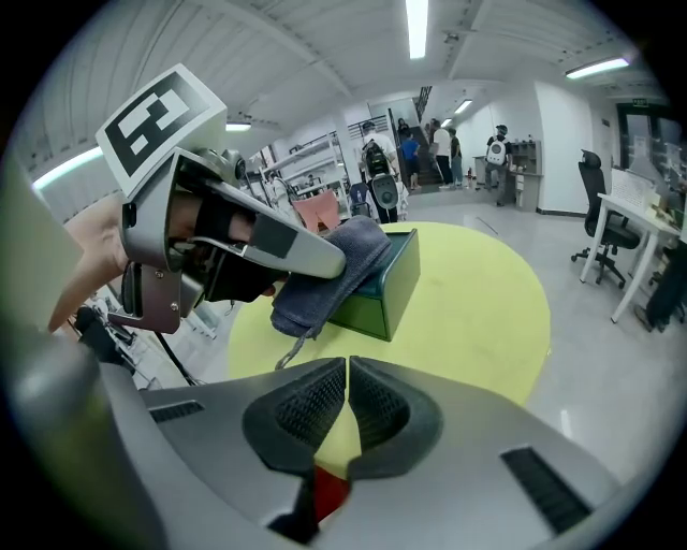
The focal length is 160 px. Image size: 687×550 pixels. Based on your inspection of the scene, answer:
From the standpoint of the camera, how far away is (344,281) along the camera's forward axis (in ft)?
0.453

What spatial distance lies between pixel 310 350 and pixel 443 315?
7.18 inches

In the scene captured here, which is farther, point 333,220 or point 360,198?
point 360,198

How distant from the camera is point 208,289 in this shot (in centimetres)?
11.4

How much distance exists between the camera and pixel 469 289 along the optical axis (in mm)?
211

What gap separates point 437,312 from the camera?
0.654ft

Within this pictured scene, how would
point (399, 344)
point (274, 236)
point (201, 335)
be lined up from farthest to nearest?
point (201, 335)
point (399, 344)
point (274, 236)

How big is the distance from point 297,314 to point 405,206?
9.956 feet

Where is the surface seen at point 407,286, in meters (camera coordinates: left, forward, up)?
(-0.079, 0.210, -0.010)

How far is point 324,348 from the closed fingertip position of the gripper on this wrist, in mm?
107

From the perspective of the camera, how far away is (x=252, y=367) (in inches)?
7.85

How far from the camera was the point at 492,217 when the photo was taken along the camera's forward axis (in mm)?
2076

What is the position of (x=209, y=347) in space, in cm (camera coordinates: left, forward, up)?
(161.2, 146.5, -80.0)

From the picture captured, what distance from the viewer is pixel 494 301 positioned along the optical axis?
0.585 feet

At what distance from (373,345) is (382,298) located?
0.240 ft

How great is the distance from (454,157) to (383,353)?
17.757ft

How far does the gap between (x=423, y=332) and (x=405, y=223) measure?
44.3 centimetres

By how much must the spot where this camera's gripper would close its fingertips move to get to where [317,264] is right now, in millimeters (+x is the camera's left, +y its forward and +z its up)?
(15, 8, 63)

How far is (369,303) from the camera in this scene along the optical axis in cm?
15.9

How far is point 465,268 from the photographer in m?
0.253

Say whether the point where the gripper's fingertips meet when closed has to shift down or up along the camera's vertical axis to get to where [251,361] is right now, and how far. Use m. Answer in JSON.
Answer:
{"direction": "down", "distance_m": 0.073}

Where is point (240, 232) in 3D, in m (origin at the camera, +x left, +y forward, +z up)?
(0.068, 0.090, 0.029)

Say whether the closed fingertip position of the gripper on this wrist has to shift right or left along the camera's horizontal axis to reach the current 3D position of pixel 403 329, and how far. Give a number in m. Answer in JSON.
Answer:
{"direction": "right", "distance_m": 0.076}

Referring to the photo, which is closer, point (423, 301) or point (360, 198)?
point (423, 301)

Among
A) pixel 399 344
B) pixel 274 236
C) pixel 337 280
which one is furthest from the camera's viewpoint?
pixel 399 344

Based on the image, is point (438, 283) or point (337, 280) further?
point (438, 283)

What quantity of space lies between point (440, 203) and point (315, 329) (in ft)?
13.522
